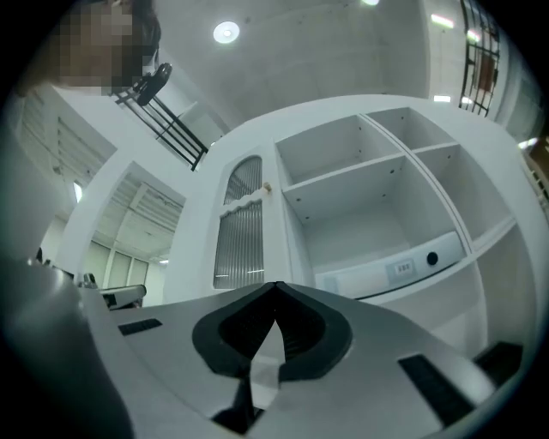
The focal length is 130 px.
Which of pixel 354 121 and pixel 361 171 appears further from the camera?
pixel 354 121

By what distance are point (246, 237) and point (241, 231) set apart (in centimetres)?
3.0

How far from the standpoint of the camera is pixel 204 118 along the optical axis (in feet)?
8.56

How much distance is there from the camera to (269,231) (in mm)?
315

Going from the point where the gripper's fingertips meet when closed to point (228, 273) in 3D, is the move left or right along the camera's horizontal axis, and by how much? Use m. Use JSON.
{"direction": "left", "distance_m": 0.119}

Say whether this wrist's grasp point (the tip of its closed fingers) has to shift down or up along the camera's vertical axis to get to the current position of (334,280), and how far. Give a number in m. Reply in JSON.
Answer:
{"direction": "down", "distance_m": 0.061}

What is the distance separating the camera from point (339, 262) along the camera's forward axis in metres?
0.43

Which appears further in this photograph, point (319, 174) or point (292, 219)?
point (319, 174)

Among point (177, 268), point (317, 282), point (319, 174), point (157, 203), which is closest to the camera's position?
point (317, 282)

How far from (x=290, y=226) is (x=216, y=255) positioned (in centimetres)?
24.1

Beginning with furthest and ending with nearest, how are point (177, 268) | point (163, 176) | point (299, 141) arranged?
point (163, 176)
point (177, 268)
point (299, 141)

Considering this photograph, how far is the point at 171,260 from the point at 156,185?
0.88 meters

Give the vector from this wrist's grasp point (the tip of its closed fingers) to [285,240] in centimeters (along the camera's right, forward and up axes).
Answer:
(3.0, 18.4, 0.6)

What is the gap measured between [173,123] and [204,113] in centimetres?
135.9

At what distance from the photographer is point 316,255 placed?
0.48 metres

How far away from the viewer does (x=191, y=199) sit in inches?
52.04

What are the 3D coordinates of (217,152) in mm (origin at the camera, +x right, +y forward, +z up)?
(-836, 1673, 986)

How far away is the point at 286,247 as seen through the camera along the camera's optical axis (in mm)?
283

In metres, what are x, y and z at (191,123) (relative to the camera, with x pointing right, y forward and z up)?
(-2.201, 2.616, 2.544)

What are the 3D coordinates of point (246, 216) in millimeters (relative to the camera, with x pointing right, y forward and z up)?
(-86, 387, 10)

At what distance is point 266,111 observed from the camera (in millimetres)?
3468

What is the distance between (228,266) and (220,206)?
0.24 metres

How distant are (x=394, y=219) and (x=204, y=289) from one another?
0.70 metres

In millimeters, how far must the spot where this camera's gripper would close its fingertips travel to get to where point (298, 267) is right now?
228

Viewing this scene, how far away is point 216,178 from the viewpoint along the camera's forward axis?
1.23 m

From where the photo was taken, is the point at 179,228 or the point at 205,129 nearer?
the point at 179,228

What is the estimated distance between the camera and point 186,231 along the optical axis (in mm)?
1060
